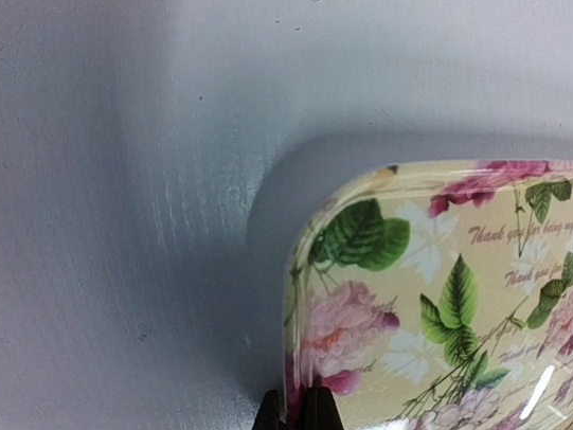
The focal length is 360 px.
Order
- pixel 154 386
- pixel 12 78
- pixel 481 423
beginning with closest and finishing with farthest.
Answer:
pixel 12 78
pixel 154 386
pixel 481 423

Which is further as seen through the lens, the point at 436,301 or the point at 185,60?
the point at 436,301

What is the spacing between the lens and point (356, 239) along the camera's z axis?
82mm

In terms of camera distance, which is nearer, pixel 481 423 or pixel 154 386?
pixel 154 386

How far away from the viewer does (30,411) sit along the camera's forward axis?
0.250 feet

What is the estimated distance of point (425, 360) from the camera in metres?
0.10

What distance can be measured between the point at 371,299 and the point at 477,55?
0.232 ft

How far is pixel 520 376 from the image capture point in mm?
117

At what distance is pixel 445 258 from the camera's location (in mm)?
90

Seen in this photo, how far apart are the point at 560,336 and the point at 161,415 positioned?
0.16 m

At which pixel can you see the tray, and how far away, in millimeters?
(412, 291), 90 millimeters

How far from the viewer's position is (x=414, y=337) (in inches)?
3.73

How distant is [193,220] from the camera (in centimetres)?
7.4

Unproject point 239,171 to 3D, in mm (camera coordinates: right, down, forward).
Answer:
(-10, -9, 74)

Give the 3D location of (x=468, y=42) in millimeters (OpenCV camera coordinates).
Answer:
(47, -45, 79)

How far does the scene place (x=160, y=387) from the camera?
0.08 metres

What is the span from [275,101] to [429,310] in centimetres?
6.9

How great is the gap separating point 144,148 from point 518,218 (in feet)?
0.34
